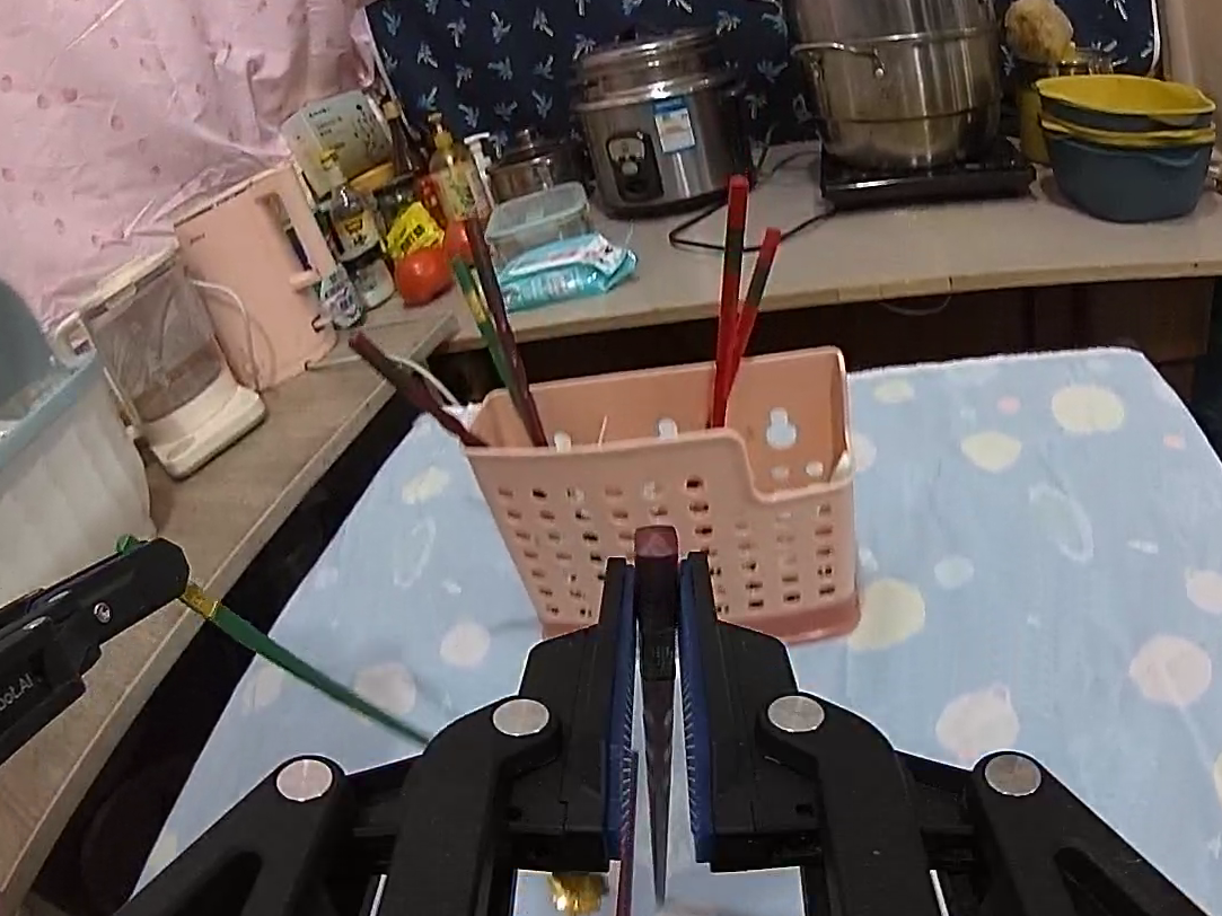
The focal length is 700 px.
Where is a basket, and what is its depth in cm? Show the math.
Pixel: (757, 517)
Edge pixels: (501, 533), (852, 489)
Apparent size = sqrt((852 - 501)^2 + (533 - 489)^2) = 354 px
Real size ≈ 17.7 cm
Depth = focal length * real size / apparent size = 700 * 17.7 / 354 = 35.0 cm
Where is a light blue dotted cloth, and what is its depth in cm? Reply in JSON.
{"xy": [1071, 588], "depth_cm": 33.6}
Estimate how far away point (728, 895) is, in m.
0.249
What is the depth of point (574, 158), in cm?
117.3
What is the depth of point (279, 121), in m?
1.051
